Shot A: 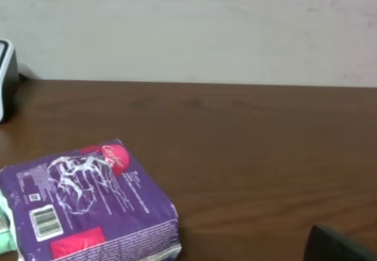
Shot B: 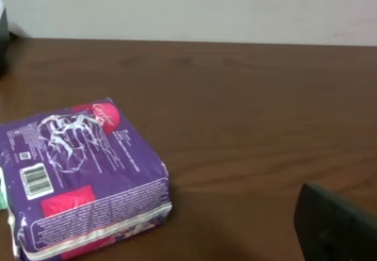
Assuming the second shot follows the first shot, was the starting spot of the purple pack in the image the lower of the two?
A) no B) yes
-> B
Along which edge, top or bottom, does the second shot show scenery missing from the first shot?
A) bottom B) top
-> A
